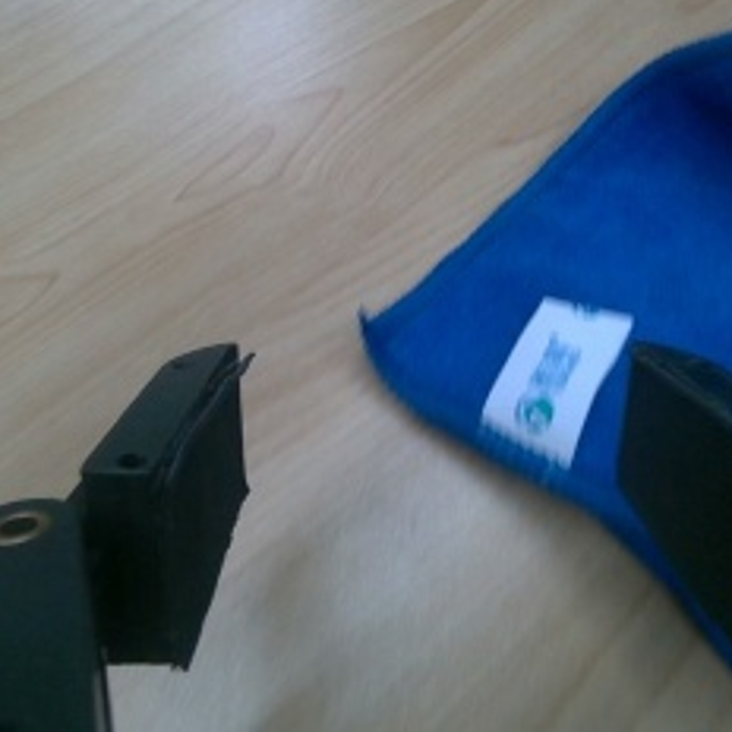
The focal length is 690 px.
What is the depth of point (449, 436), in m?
0.151
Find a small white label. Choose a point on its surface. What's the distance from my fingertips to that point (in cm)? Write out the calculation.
Where the fingertips would meet: at (419, 398), depth ≈ 11.4 cm
Small white label: at (569, 342), depth ≈ 15.6 cm
Ahead = object depth - fingertip depth = 15.6 - 11.4 = 4.2 cm
Right of the fingertips ≈ 3.8 cm
Down from the fingertips ≈ -1.0 cm
Distance = sqrt(ahead^2 + right^2 + down^2) = sqrt(4.2^2 + 3.8^2 + (-1.0)^2) = 5.8 cm
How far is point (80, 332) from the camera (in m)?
0.167
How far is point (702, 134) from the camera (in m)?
0.184
